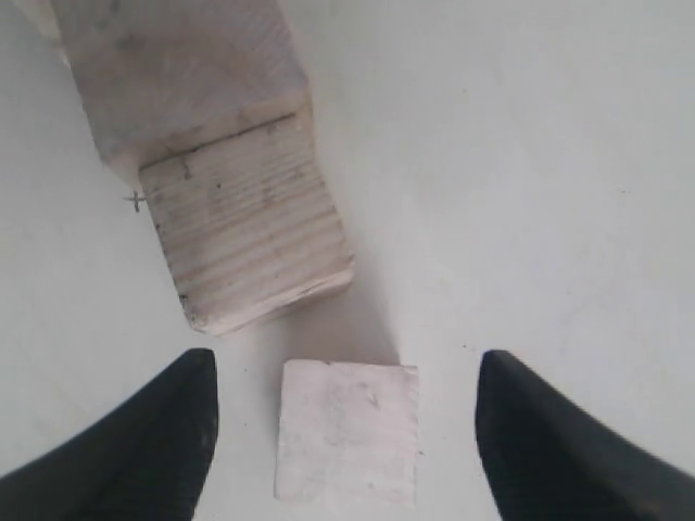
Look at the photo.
Operator: distance camera the smallest cube located at x=348, y=445
Use millimeters.
Robot: The picture puts the smallest cube located at x=348, y=445 at a depth of 148 millimetres.
Operator: lateral/vertical alignment correction for the smallest cube located at x=348, y=445
Use millimeters.
Robot: The alignment correction needed for the smallest cube located at x=348, y=445 in the gripper's own frame is 1 millimetre right and 33 millimetres down.
